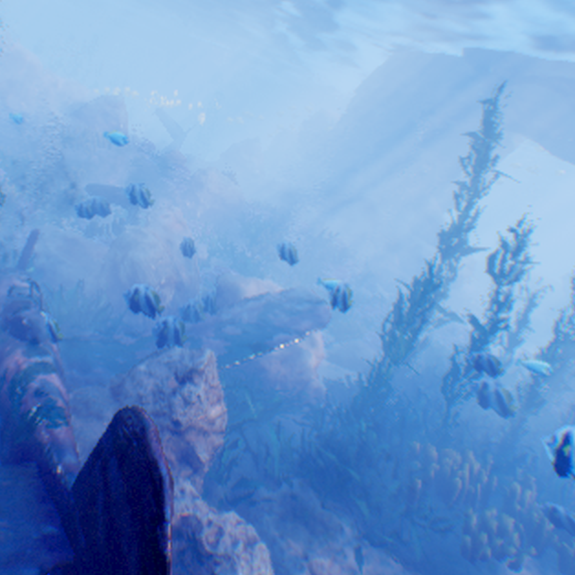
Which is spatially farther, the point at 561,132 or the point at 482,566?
the point at 561,132

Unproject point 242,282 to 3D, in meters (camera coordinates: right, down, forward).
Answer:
(-1.22, -0.19, 15.28)

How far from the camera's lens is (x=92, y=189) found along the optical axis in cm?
1829

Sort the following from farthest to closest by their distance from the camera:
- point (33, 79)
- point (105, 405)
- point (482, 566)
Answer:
point (33, 79) → point (482, 566) → point (105, 405)

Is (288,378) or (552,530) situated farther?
(288,378)

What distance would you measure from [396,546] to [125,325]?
726 cm

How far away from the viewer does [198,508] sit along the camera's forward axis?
7.70 meters

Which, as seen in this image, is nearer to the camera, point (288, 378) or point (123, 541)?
point (123, 541)

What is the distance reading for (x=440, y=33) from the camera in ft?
89.6

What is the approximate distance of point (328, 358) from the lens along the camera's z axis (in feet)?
64.5

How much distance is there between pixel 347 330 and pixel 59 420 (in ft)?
53.3

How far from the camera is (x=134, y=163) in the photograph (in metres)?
23.6

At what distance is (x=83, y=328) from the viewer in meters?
13.5

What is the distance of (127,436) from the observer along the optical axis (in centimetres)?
411

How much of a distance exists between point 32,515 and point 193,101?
65.3 metres

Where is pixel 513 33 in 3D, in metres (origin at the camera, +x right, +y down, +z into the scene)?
(8.93, -10.26, 23.88)

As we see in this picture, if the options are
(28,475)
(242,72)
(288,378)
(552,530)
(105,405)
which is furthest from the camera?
(242,72)

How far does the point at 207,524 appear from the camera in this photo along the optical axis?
756 cm

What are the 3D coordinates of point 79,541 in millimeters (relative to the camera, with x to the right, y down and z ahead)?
(-1607, 1879, 4671)

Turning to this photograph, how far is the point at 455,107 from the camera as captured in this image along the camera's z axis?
30553 millimetres

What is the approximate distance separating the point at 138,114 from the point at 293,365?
189 feet

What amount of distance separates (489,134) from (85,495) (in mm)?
12597

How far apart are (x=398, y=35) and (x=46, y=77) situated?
63.3 ft
